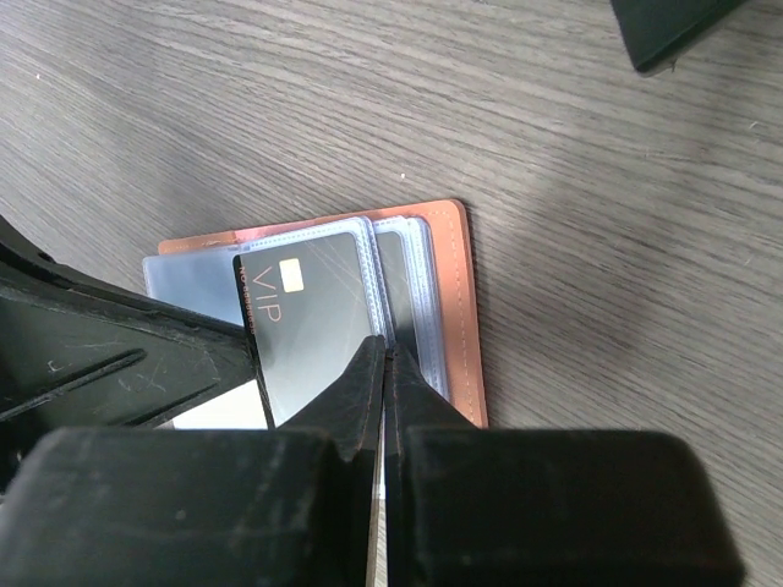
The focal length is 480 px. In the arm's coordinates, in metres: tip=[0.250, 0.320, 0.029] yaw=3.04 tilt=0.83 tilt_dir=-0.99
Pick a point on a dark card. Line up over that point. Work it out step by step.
Dark card: at (306, 314)
Where the gripper would land: (409, 337)
Offset right in the image ≈ -0.031 m
Offset up in the image ≈ 0.006 m
Image right, in the arm's axes = (cos(yaw), sin(yaw)) = (cos(3.04), sin(3.04)) = (-0.995, 0.101)
Image up, in the arm's axes = (-sin(yaw), cos(yaw)) = (-0.101, -0.995)
Move = offset right · image right + offset up · image up = -0.031 · (-0.995, 0.101) + 0.006 · (-0.101, -0.995) = (0.030, -0.009) m
New position = tip + move = (0.250, 0.320) + (0.030, -0.009) = (0.280, 0.311) m
Length of the move = √(0.030² + (-0.009)²) = 0.031 m
Lined up before moving (within 0.02 m)? 0.031 ≥ 0.02, so no
